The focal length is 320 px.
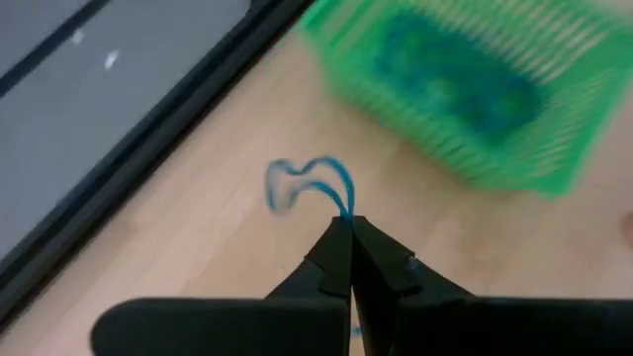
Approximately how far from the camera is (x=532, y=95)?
0.214 metres

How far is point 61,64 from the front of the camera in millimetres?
1027

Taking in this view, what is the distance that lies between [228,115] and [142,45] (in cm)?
106.7

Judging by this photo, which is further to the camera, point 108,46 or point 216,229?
point 108,46

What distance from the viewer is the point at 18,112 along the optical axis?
3.228 feet

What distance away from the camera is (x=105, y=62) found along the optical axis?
1.028 m

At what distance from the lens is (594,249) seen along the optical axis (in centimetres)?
19.3

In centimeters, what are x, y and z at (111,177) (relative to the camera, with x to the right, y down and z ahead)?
(-12.2, -0.2, 18.6)

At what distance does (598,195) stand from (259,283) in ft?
0.718

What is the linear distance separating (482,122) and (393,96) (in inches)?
3.36

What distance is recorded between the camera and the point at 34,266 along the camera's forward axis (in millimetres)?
175

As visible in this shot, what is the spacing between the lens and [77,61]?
3.370 ft

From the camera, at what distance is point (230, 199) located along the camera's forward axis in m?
0.199

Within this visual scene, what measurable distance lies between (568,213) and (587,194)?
0.064ft

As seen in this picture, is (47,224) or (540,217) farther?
(540,217)

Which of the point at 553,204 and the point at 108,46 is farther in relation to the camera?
the point at 108,46

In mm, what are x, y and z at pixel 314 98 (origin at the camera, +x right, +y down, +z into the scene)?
(-3, -56, 217)
